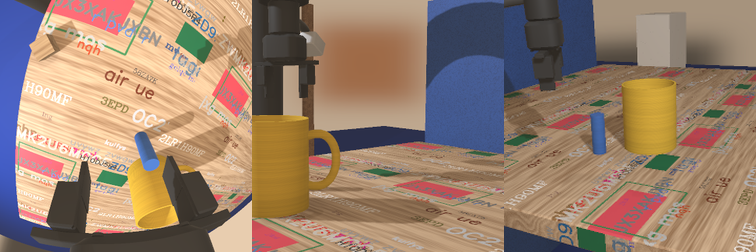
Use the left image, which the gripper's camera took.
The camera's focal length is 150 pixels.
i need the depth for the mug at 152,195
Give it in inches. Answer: 7.5 inches
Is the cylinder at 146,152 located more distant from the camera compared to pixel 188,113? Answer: no
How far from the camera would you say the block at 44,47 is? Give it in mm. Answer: 129 millimetres
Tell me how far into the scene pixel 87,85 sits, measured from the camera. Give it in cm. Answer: 18.3 centimetres
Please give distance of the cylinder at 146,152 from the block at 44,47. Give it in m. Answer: 0.178 metres
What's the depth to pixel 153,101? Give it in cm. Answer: 20.9 centimetres
